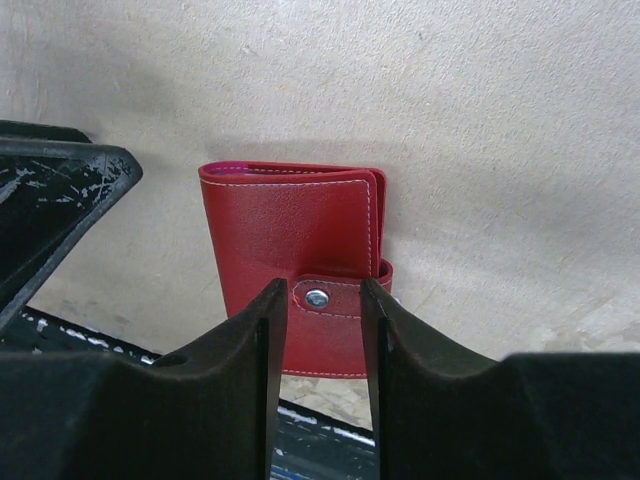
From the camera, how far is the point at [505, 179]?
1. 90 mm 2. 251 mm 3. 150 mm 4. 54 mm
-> 3.
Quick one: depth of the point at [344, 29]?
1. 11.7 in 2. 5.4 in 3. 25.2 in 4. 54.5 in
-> 2.
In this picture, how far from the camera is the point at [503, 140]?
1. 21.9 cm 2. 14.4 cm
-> 2.
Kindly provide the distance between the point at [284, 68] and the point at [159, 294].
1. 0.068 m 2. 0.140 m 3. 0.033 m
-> 2.
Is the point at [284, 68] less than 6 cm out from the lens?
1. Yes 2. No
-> 2.
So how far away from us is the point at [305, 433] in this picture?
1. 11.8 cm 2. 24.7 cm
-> 2.
